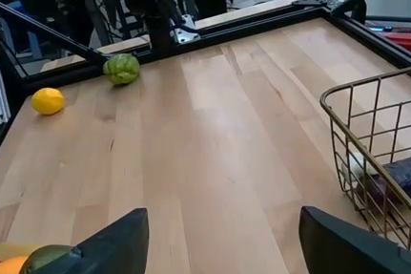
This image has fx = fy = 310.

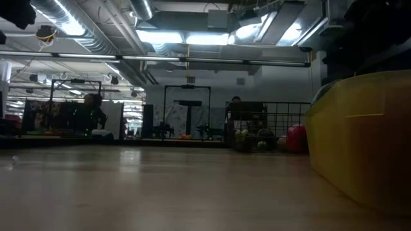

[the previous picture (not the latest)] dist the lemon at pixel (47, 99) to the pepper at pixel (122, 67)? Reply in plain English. I'd say 0.161 m.
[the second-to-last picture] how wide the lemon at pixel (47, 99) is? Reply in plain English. 0.063 m wide.
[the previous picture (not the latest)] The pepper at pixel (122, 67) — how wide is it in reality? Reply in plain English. Somewhere near 0.075 m.
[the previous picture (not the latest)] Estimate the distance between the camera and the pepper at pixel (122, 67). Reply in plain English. 0.623 m or so.
